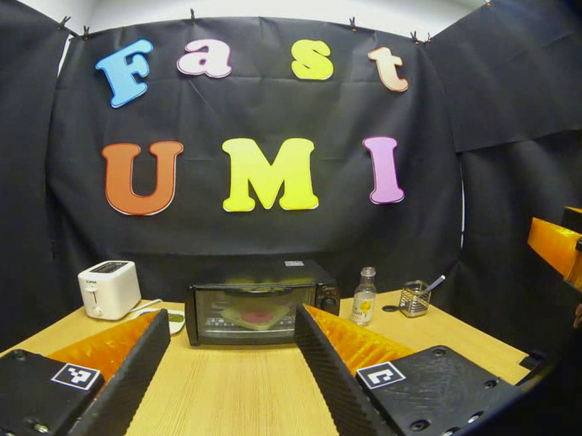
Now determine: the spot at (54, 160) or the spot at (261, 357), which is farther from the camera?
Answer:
the spot at (54, 160)
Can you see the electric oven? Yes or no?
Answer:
yes
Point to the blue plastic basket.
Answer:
no blue plastic basket in this image
